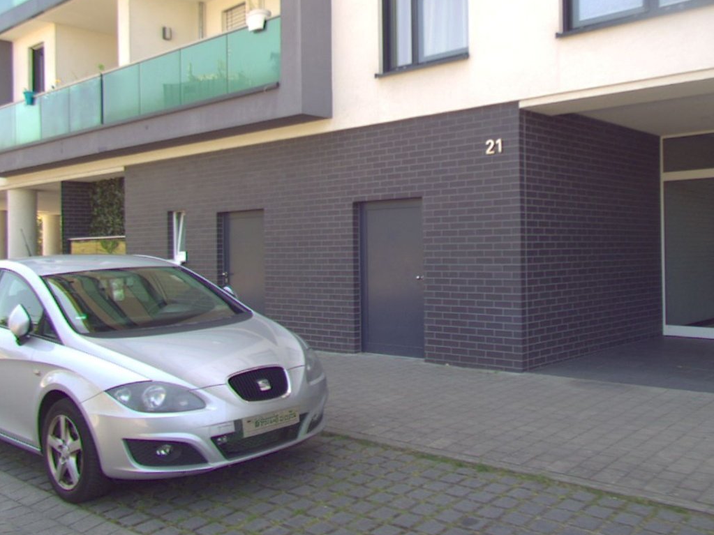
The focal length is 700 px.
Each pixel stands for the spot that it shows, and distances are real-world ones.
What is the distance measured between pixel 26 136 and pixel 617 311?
39.5 feet

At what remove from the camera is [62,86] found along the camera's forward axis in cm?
1520

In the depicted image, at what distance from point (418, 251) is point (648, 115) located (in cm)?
349

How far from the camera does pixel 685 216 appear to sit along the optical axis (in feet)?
32.6

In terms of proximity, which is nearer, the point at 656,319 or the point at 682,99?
the point at 682,99

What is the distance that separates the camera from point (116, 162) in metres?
13.5

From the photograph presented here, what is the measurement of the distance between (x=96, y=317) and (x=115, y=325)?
184 millimetres

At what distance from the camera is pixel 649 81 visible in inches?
256

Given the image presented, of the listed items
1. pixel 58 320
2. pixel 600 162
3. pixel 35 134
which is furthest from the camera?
pixel 35 134

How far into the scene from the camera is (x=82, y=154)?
13094mm

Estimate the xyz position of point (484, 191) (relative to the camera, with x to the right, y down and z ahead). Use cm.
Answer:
(147, -85, 790)

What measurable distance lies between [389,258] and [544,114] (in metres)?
2.70

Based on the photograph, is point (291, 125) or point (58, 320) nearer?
point (58, 320)

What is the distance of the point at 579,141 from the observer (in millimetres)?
8436

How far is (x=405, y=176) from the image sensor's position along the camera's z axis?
8.70 meters

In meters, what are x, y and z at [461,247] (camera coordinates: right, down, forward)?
(1.24, -0.23, 8.14)

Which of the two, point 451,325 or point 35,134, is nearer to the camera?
point 451,325

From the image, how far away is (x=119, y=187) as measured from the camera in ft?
47.5

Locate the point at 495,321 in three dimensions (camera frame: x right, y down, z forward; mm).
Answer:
(1586, 597, 7832)

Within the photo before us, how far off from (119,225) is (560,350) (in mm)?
9739

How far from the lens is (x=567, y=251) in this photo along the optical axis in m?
8.25

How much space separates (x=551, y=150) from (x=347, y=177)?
2.81 metres

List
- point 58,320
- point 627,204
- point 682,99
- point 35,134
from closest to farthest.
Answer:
1. point 58,320
2. point 682,99
3. point 627,204
4. point 35,134
